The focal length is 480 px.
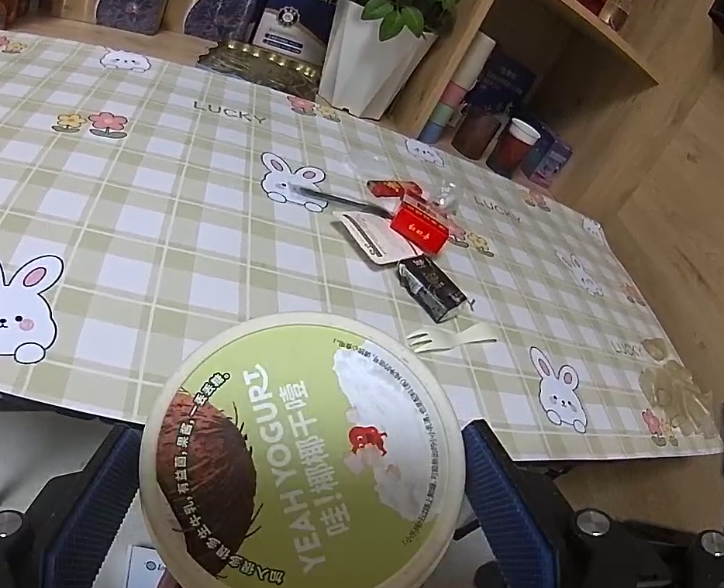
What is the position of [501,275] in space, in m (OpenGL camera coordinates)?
(0.167, 0.022, -0.553)

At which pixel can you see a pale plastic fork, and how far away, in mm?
(452, 338), 421 mm

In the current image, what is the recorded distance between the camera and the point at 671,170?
2.771 ft

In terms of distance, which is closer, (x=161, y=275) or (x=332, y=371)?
(x=332, y=371)

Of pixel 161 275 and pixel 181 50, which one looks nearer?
pixel 161 275

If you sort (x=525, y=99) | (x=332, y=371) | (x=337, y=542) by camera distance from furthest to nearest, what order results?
1. (x=525, y=99)
2. (x=332, y=371)
3. (x=337, y=542)

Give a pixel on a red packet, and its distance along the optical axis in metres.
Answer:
(421,231), 0.472 metres

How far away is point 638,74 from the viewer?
31.67 inches

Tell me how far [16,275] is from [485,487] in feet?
0.99

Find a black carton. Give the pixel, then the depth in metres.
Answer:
(432,287), 0.428 metres

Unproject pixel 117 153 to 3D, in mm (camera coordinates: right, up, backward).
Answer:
(-225, 133, -390)

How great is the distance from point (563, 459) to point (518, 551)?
1.148 feet

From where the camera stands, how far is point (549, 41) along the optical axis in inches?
39.71

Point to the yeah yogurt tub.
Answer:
[301,473]

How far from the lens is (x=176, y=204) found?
37.6cm

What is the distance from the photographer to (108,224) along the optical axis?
0.33m

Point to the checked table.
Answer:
(29, 187)

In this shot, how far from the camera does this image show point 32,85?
0.41 meters

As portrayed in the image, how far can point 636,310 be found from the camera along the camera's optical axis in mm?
732

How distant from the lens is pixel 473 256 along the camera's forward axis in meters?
0.55

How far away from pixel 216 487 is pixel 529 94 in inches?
49.03

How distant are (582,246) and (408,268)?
0.53m
